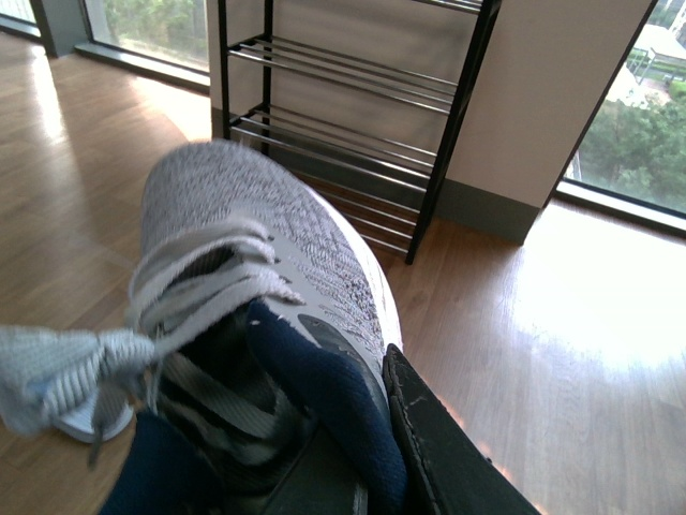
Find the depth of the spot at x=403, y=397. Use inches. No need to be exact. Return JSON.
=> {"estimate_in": 3}
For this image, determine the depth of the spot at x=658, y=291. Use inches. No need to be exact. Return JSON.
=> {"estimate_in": 42}
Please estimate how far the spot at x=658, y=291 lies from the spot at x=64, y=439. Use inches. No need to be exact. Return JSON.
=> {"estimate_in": 51}
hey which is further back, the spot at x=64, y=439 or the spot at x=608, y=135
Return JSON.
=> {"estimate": "spot at x=608, y=135"}
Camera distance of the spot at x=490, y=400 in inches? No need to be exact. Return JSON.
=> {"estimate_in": 29}
